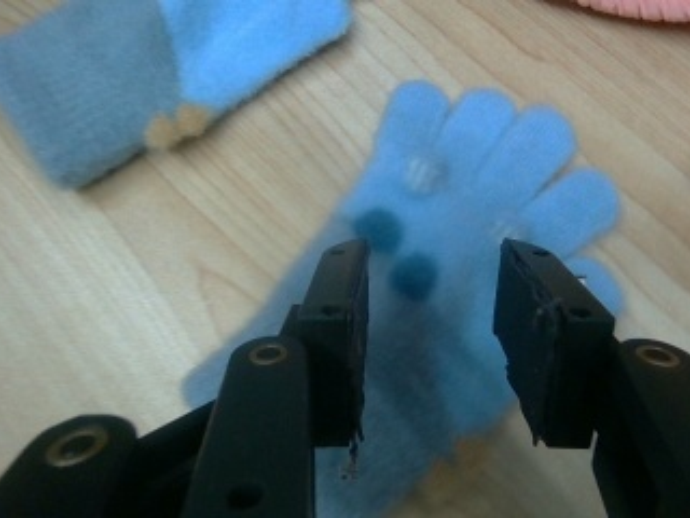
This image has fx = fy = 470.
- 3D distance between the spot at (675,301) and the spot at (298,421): 0.123 metres.
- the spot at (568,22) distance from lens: 0.156 metres.
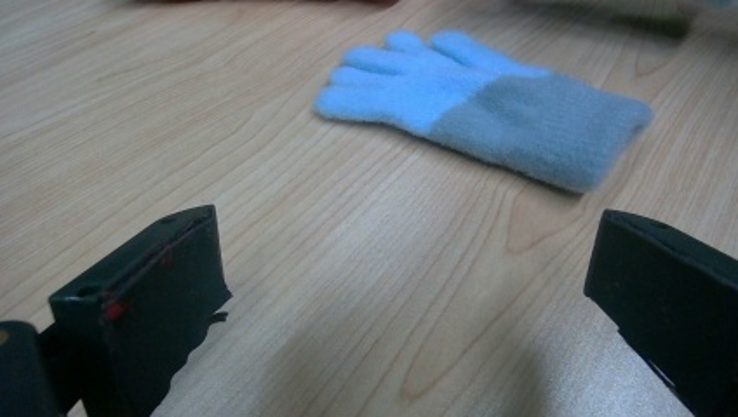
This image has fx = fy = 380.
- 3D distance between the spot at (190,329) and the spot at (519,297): 0.093 metres.
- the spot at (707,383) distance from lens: 0.061 metres.
